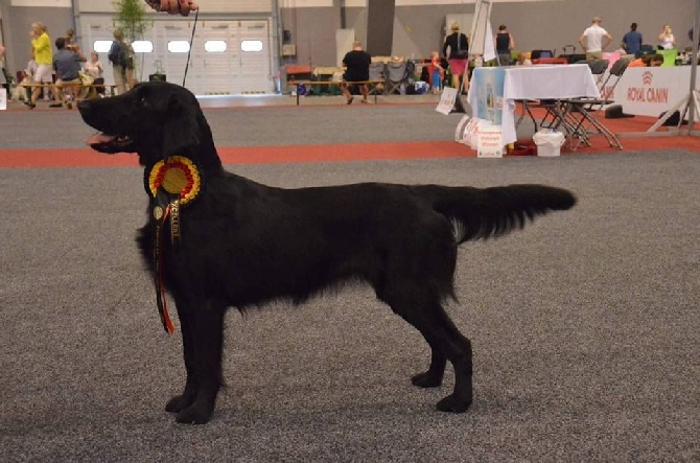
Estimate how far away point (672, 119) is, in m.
9.703
